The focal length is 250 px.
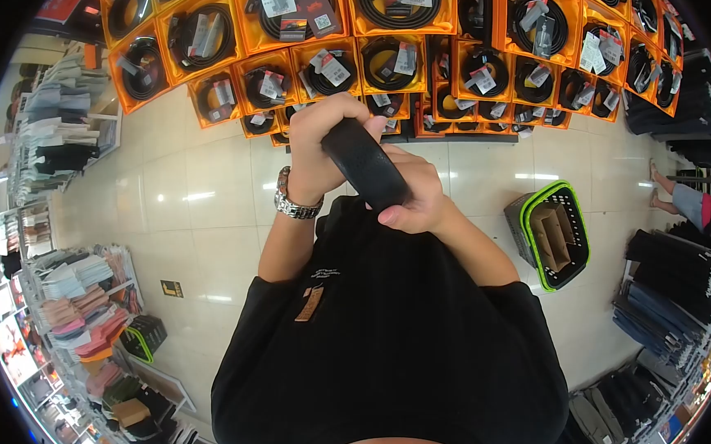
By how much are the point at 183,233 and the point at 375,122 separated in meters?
2.08

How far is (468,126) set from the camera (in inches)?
41.16

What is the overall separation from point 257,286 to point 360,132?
278 mm

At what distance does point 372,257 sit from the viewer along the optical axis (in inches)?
12.34

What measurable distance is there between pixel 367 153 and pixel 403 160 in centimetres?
6.3

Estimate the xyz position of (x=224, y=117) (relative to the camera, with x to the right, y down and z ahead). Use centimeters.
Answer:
(-34.8, -27.7, 56.6)

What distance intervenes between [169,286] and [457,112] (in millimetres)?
2433

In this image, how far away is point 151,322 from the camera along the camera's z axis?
1.74m

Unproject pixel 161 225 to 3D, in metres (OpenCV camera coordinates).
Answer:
(-1.656, 0.026, 1.697)

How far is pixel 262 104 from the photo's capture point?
557 millimetres

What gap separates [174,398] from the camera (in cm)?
165.2

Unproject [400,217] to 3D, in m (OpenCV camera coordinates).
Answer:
(0.037, -0.004, 0.210)

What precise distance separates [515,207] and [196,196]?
208.2 centimetres

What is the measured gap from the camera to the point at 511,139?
4.118 ft

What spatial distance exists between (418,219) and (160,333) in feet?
9.08

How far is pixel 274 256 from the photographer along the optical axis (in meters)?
0.33

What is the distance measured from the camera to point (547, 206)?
3.634 feet

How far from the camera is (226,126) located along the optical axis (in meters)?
1.40
